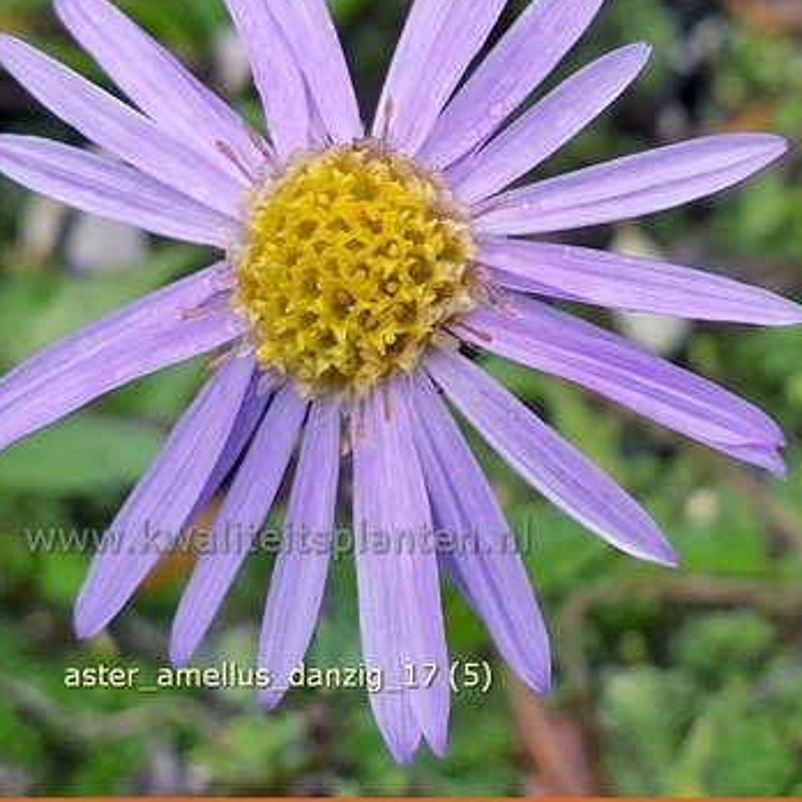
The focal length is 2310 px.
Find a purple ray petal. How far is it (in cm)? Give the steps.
Location: (399, 572)
Edges: (381, 388), (409, 757)
Size in the image = sqrt((409 - 381)^2 + (757 - 388)^2) = 370 px
Real size ≈ 1.9 cm
Depth = focal length * real size / size in the image = 2310 * 1.9 / 370 = 11.9 cm
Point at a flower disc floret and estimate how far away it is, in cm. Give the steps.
Location: (351, 266)
Edges: (291, 379), (409, 162)
Size in the image = sqrt((409 - 291)^2 + (379 - 162)^2) = 247 px
Real size ≈ 1.3 cm
Depth = focal length * real size / size in the image = 2310 * 1.3 / 247 = 12.2 cm
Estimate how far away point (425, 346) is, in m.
0.126
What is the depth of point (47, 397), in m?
0.120
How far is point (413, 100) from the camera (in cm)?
12.5
